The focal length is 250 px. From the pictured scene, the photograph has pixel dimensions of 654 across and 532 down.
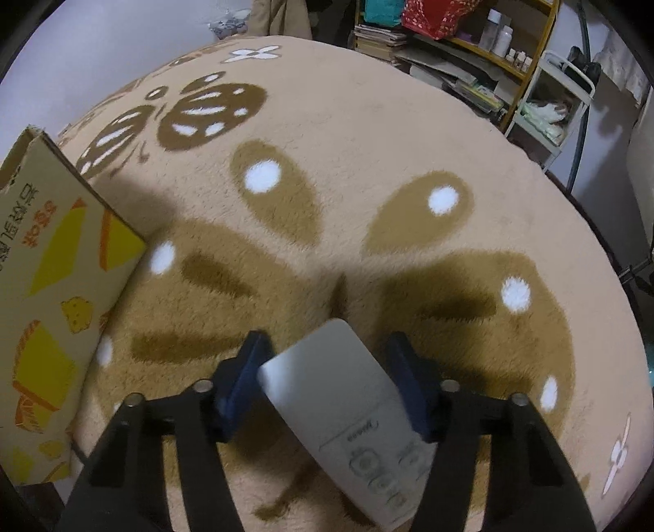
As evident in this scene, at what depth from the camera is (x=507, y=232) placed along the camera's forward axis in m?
0.14

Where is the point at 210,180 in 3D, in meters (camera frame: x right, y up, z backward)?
(-0.079, 0.062, -0.152)

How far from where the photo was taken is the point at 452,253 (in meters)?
0.13

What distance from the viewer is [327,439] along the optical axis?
84 mm

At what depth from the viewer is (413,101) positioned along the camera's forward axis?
0.674 feet

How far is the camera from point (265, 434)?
0.329 ft

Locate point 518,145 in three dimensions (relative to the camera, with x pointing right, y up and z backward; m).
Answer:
(0.725, 0.476, -0.648)

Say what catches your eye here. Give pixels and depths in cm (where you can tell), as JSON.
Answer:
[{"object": "white rack", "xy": [552, 107]}, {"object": "white remote", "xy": [348, 409], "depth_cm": 8.9}]

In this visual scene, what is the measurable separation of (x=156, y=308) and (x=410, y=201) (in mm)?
168

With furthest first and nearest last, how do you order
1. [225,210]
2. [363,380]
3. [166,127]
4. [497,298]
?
[166,127]
[225,210]
[497,298]
[363,380]

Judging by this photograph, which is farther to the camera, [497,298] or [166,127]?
[166,127]

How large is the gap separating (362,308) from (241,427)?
0.09 metres

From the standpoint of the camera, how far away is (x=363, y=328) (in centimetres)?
12.0

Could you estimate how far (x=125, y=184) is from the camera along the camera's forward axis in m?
0.15

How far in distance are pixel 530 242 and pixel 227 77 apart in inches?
13.57

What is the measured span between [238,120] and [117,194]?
12.1 cm

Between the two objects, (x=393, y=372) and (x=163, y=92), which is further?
(x=163, y=92)

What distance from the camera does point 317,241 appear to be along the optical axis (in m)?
0.14
